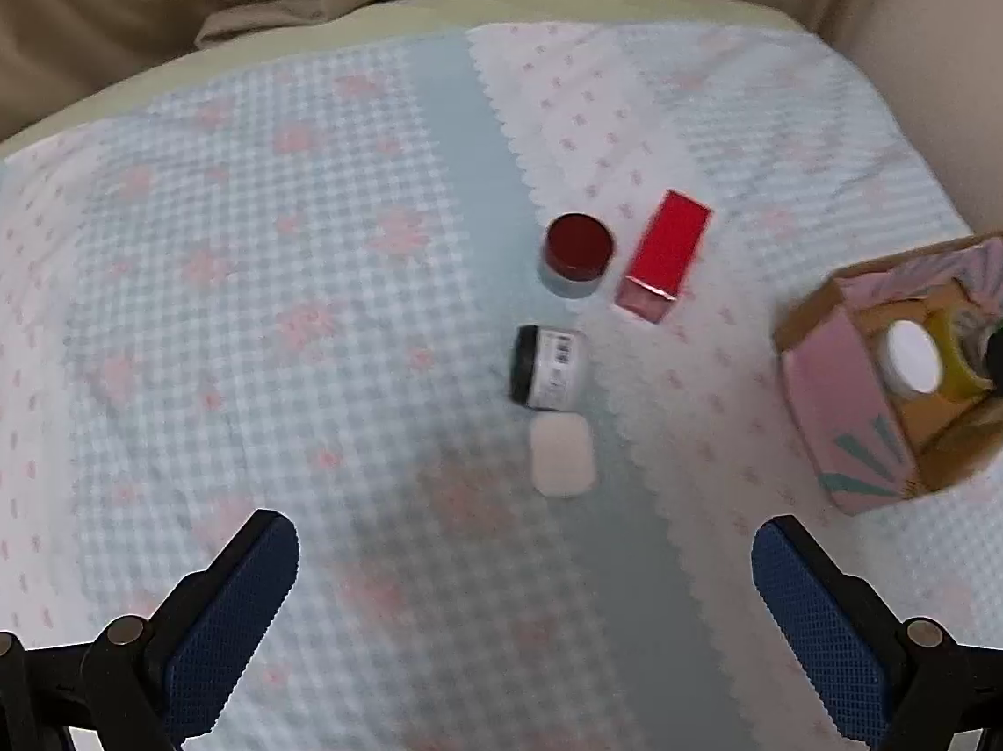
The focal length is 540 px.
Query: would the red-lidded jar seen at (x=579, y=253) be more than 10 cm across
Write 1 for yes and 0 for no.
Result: 0
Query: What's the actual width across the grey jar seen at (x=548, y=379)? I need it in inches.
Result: Best guess: 1.9 in.
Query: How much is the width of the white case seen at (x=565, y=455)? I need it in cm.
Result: The white case seen at (x=565, y=455): about 4.3 cm.
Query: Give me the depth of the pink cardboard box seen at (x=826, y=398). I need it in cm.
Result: About 35.9 cm.
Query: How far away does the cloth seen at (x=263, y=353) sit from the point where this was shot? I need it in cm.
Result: About 35.3 cm.
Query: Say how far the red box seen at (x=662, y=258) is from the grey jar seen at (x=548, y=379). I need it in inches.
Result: 5.4 in
